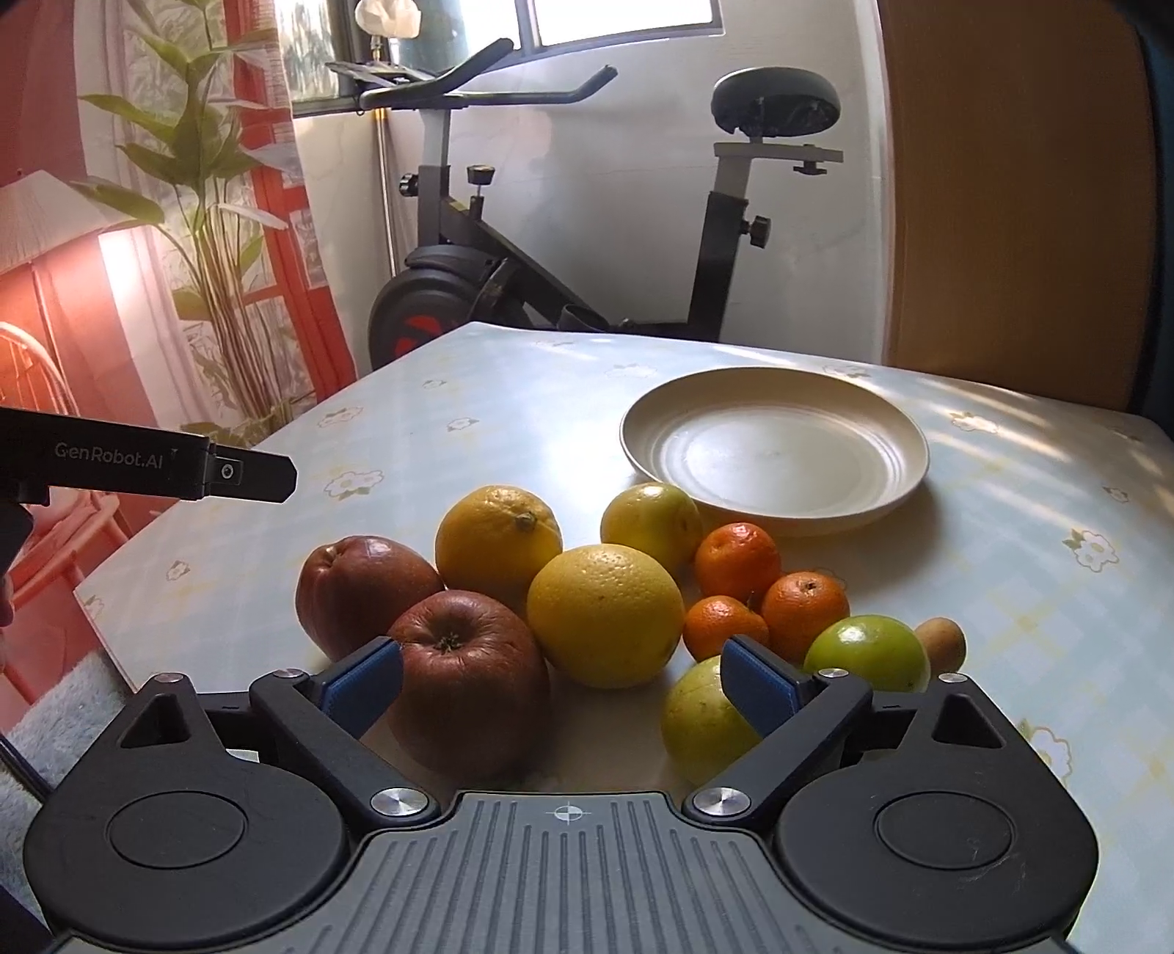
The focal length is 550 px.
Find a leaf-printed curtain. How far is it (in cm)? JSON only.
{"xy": [183, 221], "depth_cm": 56.7}
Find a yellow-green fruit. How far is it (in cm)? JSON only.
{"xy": [649, 518], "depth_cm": 24.1}
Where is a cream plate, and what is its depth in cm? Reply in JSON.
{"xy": [774, 459], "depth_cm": 32.8}
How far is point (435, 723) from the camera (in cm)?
15.7
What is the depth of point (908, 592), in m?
0.226
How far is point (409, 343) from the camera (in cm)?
116.3
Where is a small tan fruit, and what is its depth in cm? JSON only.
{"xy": [939, 643], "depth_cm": 17.4}
